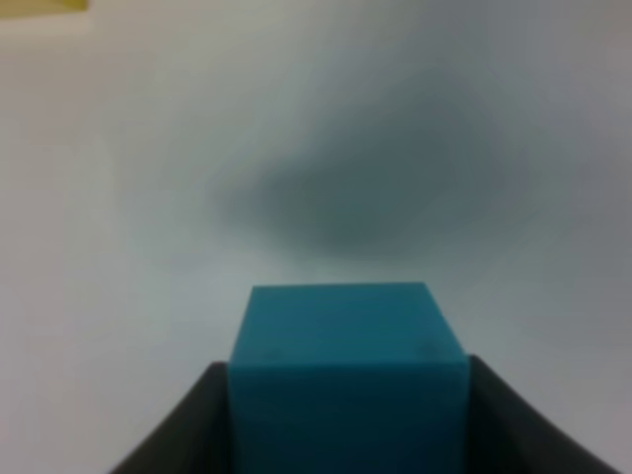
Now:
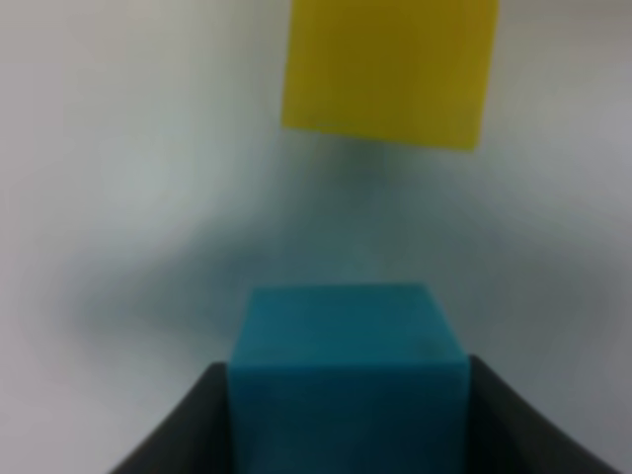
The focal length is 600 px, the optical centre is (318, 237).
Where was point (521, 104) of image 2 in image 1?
out of view
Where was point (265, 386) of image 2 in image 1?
moved
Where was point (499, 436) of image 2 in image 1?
on the gripper
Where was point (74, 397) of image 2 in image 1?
out of view
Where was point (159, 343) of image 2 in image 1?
out of view
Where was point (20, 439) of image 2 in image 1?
out of view
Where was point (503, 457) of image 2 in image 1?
on the gripper
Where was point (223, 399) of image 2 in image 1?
on the gripper
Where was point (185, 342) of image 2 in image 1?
out of view
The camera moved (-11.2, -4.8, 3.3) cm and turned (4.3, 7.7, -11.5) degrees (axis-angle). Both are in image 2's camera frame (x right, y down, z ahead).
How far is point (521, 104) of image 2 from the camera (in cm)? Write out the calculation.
In image 1: out of view, so can't triangulate
Depth by eye ≈ 16.0 cm
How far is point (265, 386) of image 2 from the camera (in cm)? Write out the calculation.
In image 1: it moved, so can't triangulate
Depth by eye ≈ 10.7 cm
